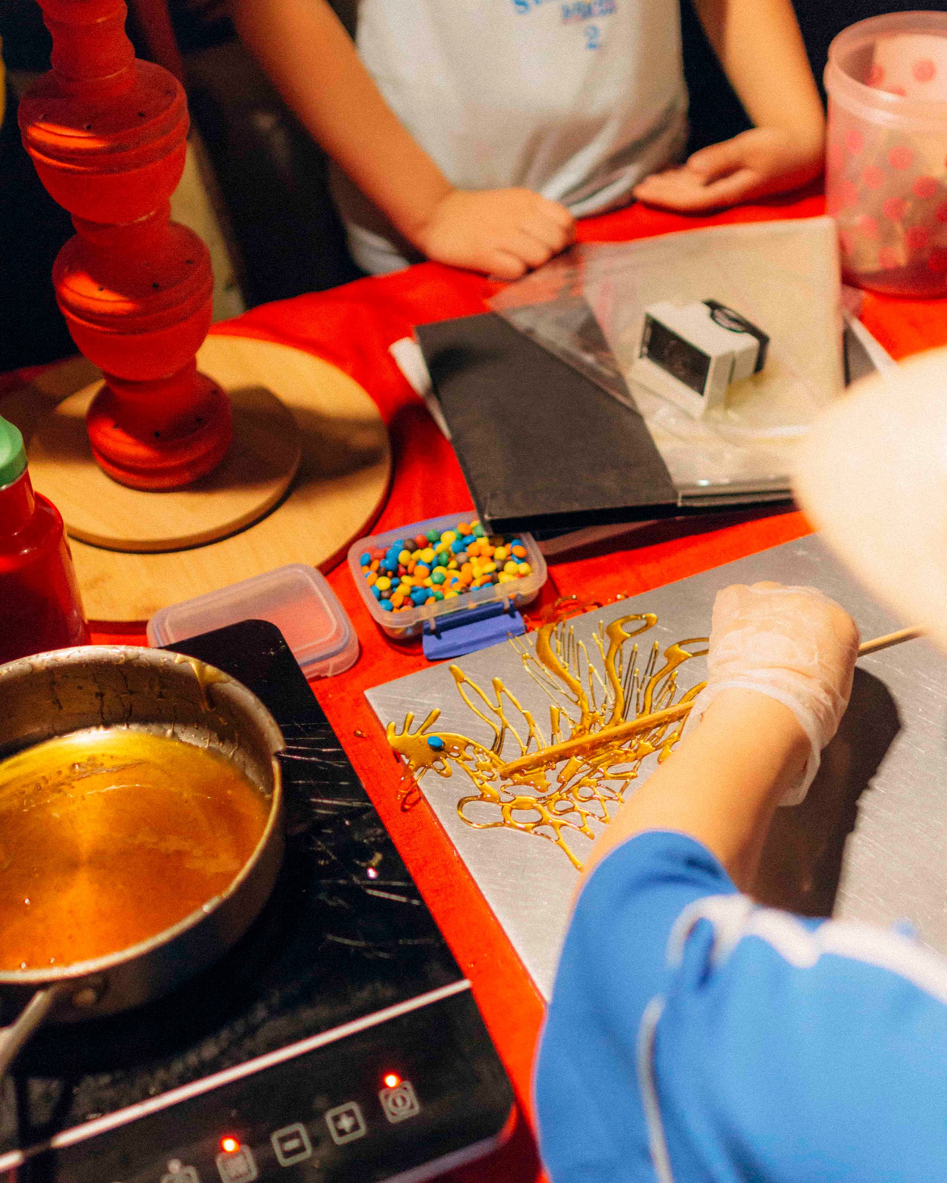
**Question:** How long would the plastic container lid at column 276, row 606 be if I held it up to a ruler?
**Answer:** 11.5 centimetres

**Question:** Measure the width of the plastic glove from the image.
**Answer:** 9.4 centimetres

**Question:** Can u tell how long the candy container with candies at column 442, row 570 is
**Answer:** 11.0 centimetres

